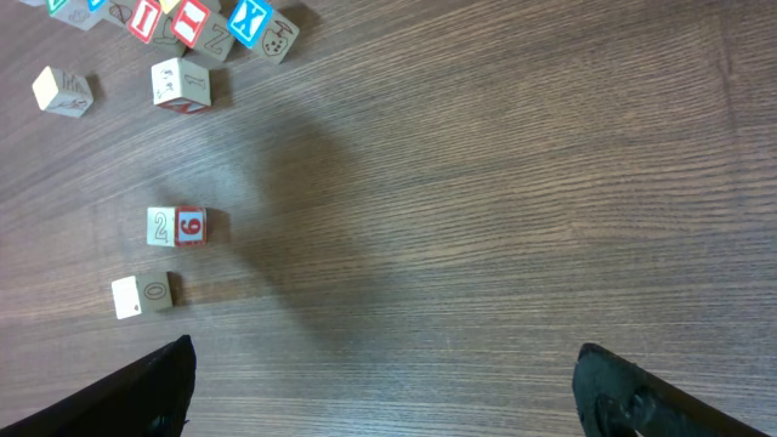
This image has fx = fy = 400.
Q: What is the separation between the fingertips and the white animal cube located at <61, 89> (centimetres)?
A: about 40.9 centimetres
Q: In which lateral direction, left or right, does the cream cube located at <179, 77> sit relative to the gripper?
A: left
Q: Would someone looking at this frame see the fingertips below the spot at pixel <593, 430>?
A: no
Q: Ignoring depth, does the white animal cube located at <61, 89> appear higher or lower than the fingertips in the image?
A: higher
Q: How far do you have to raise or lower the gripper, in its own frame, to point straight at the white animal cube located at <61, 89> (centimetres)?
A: 3.2 centimetres up
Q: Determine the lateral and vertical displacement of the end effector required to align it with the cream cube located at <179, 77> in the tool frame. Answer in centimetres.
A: 15.2 centimetres left, 4.6 centimetres up
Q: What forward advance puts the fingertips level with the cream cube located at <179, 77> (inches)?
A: about 9.0 inches
